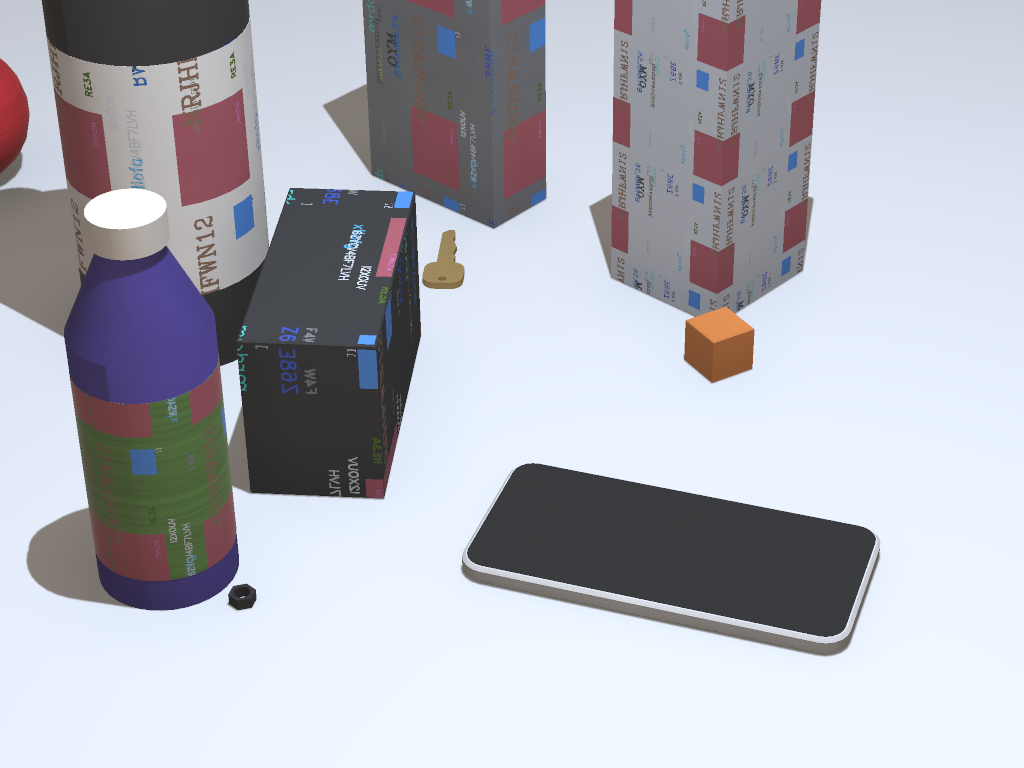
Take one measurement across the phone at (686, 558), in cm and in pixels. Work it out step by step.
True size: about 15.8 cm
Edge pixels: (483, 518), (865, 594)
Apparent size = sqrt((865 - 483)^2 + (594 - 518)^2) = 389 px
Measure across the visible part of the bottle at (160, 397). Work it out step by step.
True size: about 5.6 cm
Edge pixels: (74, 408), (221, 390)
Apparent size = sqrt((221 - 74)^2 + (408 - 390)^2) = 148 px
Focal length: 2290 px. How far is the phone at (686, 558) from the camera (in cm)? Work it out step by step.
Distance from the camera = focal length * true size / apparent size = 2290 * 15.8 / 389 = 93.0 cm
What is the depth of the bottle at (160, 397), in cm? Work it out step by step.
Distance from the camera = focal length * true size / apparent size = 2290 * 5.6 / 148 = 86.6 cm
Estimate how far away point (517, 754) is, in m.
0.837
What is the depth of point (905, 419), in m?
1.010
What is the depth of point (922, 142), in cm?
122.3
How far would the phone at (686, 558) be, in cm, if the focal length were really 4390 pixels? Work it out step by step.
Distance from the camera = focal length * true size / apparent size = 4390 * 15.8 / 389 = 178.3 cm
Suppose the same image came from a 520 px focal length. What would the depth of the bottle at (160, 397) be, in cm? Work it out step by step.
Distance from the camera = focal length * true size / apparent size = 520 * 5.6 / 148 = 19.7 cm
